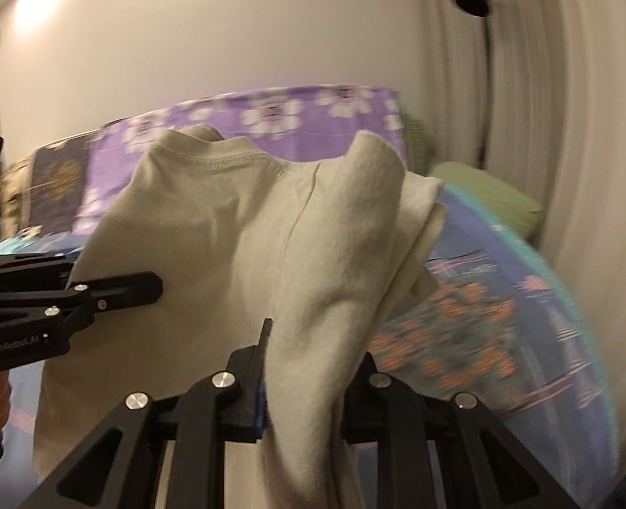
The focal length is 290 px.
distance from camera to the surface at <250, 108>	106.0 centimeters
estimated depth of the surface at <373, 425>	6.4 centimeters
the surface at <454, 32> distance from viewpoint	81.5 centimeters
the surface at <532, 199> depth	58.9 centimeters
